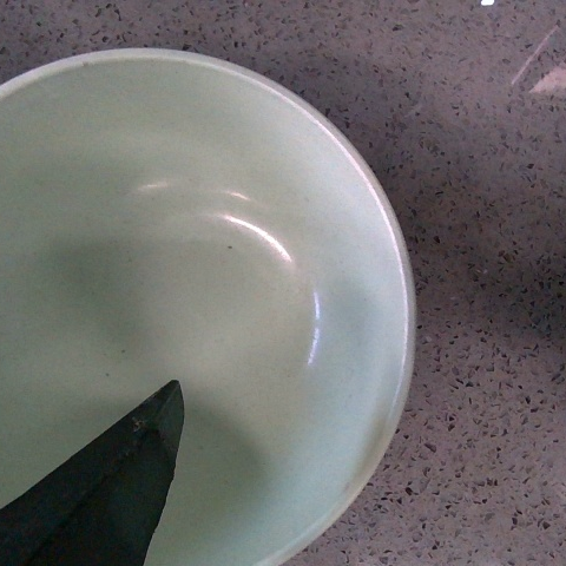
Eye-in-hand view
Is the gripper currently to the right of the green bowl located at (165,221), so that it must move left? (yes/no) Yes
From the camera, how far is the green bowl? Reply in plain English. That's 16.2 centimeters.
